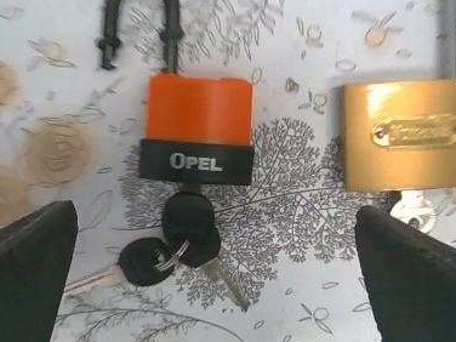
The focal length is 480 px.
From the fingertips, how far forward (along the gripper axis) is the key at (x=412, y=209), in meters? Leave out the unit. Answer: 0.037
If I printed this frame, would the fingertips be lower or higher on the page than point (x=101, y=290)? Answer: higher
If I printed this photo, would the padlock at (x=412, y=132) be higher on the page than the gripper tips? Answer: yep
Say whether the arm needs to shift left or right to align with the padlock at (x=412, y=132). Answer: right
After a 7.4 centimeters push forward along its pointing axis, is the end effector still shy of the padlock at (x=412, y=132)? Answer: nope
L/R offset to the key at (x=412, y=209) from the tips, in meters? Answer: right: 0.088
